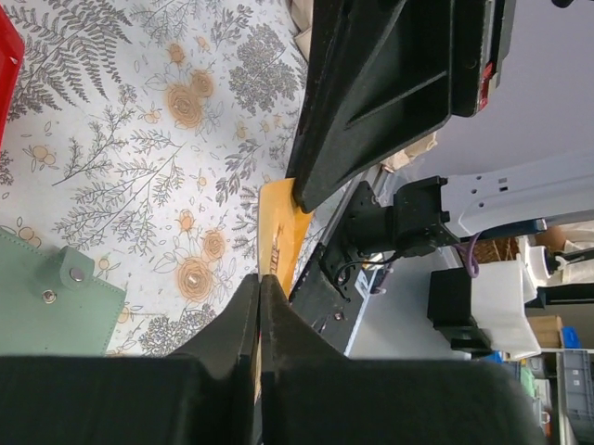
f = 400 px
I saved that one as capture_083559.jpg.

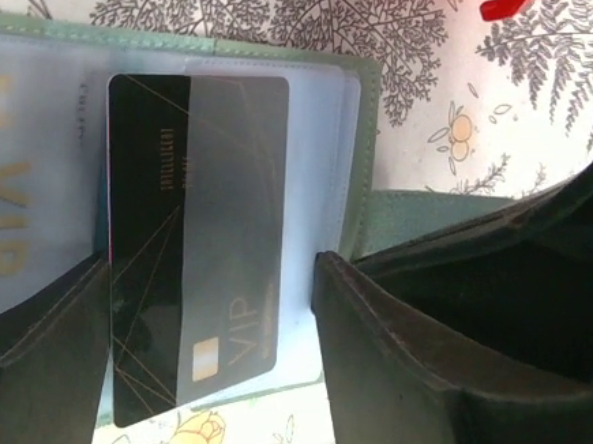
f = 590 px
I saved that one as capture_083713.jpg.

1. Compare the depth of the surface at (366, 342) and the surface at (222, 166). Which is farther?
surface at (222, 166)
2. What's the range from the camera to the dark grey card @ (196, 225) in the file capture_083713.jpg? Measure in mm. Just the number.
150
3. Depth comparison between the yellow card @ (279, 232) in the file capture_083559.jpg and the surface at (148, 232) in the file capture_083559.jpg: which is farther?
surface at (148, 232) in the file capture_083559.jpg
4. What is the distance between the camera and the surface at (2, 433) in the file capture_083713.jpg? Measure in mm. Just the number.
71
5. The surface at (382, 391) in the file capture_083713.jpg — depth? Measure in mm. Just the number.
93
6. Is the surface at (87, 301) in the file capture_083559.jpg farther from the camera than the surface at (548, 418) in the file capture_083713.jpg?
Yes.
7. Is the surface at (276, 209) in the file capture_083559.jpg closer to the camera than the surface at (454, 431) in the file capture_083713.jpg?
No.
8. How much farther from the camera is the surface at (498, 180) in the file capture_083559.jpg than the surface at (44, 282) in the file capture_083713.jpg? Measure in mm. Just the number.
313
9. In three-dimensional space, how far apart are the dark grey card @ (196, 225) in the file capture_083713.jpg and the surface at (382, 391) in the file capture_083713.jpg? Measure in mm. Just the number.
73
